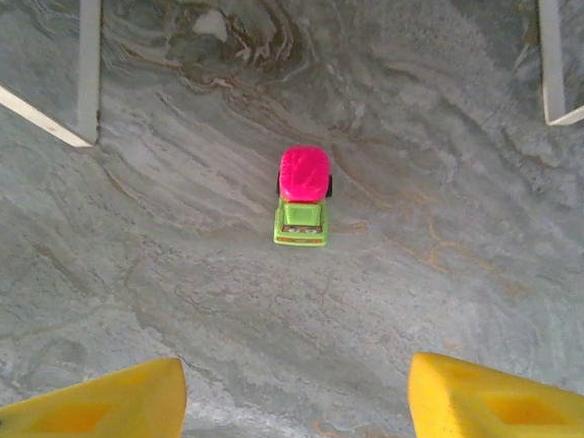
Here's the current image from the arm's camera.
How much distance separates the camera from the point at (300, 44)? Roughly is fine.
About 24 centimeters from the camera.
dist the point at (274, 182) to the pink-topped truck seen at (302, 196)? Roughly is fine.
Somewhere around 4 centimeters.
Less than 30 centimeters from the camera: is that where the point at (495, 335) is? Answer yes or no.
Yes
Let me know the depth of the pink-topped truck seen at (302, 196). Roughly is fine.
It's roughly 20 centimeters from the lens.
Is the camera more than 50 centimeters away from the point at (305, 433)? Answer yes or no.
No
